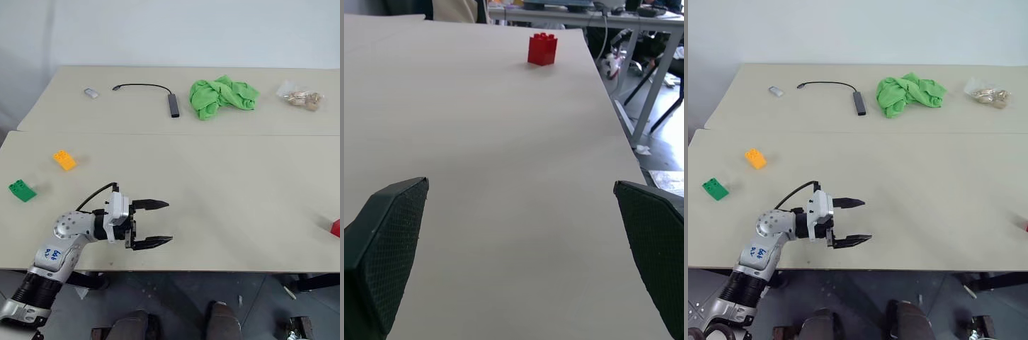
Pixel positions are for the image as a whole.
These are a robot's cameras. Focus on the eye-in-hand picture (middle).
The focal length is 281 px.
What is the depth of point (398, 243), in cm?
7.3
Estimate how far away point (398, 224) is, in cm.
7.4
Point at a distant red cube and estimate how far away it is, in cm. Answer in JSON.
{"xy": [543, 48], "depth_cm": 43.3}
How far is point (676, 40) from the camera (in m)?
1.29
